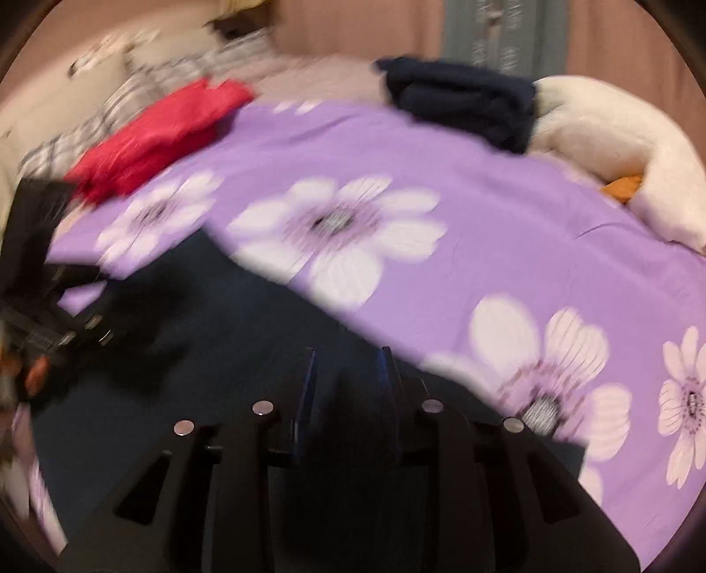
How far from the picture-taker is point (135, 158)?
16.65 inches

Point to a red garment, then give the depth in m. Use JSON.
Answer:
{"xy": [159, 136], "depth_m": 0.432}

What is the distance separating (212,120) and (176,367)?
60.3cm

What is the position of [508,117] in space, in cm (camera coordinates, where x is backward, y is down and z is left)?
(-27.9, -24.3, -22.6)

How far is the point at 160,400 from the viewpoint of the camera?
170 millimetres

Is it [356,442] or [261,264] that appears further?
[261,264]

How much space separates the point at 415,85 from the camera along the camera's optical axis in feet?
1.141

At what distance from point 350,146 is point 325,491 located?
463mm

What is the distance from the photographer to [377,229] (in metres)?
0.307

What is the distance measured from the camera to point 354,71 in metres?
0.759

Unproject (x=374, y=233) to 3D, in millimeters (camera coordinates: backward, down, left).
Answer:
(-302, -61, -29)

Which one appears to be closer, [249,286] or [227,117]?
[249,286]

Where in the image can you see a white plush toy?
[618, 154]

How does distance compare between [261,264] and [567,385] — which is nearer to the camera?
[567,385]

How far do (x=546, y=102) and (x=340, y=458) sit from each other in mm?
608

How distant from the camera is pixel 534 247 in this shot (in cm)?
27.6

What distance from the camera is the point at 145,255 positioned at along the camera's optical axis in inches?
12.20

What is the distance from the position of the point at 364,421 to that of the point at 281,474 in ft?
0.218

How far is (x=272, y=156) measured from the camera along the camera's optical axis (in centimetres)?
45.2
